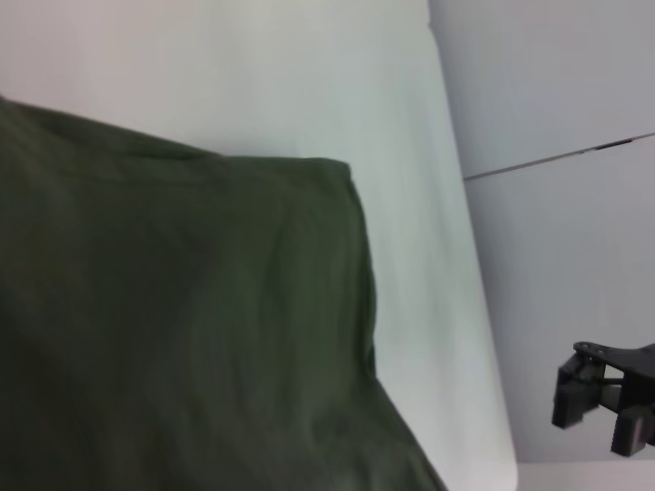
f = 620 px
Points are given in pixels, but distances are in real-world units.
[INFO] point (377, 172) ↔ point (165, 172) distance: 29.0cm
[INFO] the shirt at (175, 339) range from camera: 24.8cm
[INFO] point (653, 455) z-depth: 78.5cm
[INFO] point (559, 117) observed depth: 78.2cm
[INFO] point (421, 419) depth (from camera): 51.8cm
